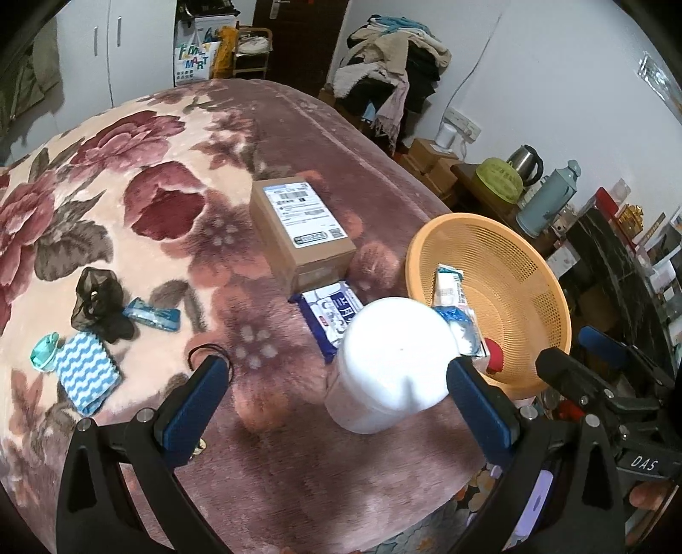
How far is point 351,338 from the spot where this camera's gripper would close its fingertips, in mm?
63

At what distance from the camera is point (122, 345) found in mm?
250

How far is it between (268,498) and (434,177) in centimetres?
155.2

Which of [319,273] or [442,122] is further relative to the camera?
[442,122]

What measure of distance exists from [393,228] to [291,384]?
308 millimetres

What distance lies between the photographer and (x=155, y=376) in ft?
0.807

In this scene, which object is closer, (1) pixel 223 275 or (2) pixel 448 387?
(2) pixel 448 387

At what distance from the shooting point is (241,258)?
1.197ft

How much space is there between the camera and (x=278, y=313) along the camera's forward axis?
329 millimetres

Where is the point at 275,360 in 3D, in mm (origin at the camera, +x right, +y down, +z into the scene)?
(-76, 88, 291)

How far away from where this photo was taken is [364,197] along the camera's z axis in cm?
47.6

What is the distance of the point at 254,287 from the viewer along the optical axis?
343mm

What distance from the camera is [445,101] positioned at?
1268mm

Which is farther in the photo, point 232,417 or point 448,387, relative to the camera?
point 232,417

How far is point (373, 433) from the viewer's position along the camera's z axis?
265 millimetres

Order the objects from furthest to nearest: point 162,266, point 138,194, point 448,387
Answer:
point 138,194 → point 162,266 → point 448,387

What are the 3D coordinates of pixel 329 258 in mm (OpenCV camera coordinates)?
(-13, -32, 314)

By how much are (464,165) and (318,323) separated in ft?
3.529

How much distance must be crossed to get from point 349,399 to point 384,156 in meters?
0.601

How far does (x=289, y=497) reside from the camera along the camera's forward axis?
0.691ft

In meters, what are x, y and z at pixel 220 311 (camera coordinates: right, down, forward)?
(-0.152, 0.034, 0.306)

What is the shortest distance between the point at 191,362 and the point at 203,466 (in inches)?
4.87

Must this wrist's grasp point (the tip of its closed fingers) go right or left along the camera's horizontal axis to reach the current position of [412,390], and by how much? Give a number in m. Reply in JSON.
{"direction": "right", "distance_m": 0.052}

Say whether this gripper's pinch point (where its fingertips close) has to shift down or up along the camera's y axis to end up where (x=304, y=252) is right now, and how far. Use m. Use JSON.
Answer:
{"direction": "up", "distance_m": 0.073}

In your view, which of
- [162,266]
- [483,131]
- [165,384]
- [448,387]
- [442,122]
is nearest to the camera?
[448,387]

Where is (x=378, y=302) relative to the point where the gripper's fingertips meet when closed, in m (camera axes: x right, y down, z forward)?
(0.031, -0.020, 0.083)

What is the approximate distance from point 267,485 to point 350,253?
0.293 metres
